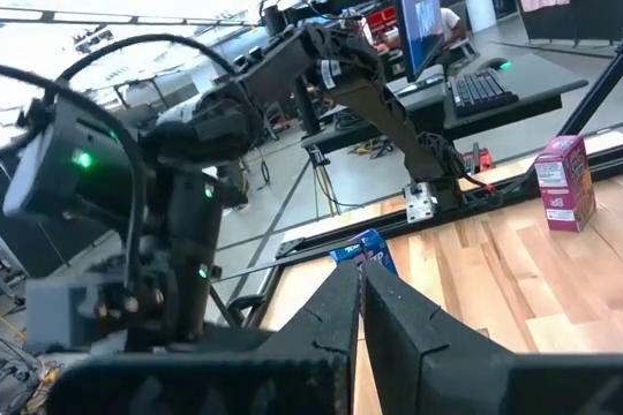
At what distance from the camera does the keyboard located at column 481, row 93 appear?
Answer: 1065 mm
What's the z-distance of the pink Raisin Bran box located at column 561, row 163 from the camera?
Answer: 505 mm
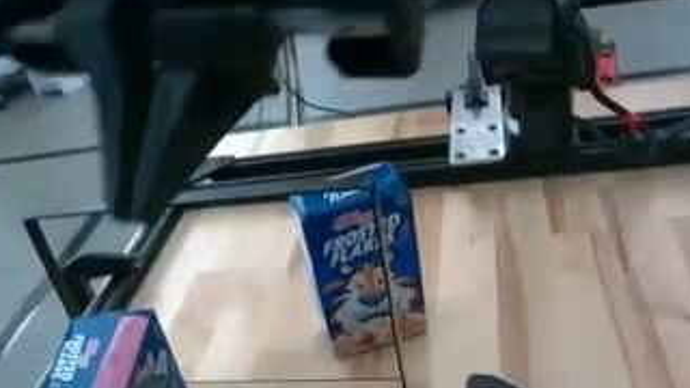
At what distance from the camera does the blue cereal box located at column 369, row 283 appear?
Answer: 475 mm
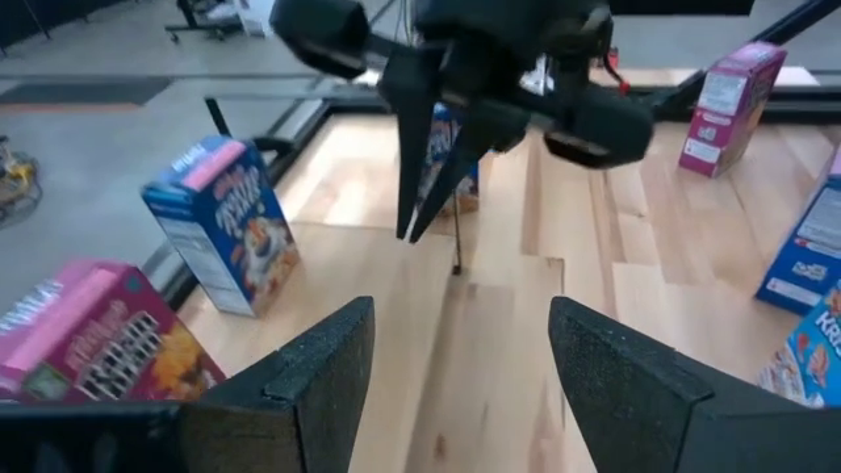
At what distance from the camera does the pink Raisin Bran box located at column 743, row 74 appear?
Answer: 410 mm
